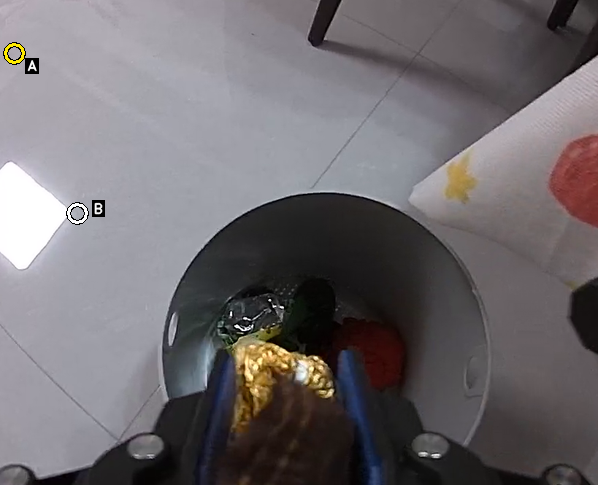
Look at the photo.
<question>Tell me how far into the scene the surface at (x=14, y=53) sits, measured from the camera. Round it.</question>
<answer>around 0.69 m</answer>
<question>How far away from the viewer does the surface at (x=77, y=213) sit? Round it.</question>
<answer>around 0.58 m</answer>
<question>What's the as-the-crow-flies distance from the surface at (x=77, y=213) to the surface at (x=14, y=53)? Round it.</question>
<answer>around 0.42 m</answer>
